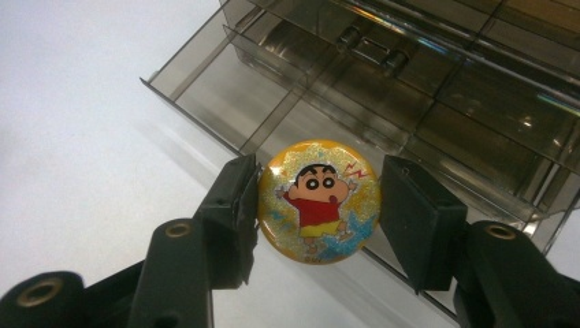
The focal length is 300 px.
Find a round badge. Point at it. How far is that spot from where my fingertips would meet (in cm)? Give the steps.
Where the fingertips would meet: at (312, 186), depth ≈ 11.2 cm
Round badge: at (319, 202), depth ≈ 8.5 cm
Forward = object depth − fingertip depth = 8.5 − 11.2 = -2.7 cm
Right of the fingertips ≈ 0.0 cm
Down from the fingertips ≈ 0.3 cm
Total distance = √(forward² + right² + down²) = √((-2.7)² + 0.0² + 0.3²) = 2.7 cm
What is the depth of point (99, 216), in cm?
21.2
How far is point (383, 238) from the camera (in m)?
0.19
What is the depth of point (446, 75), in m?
0.13
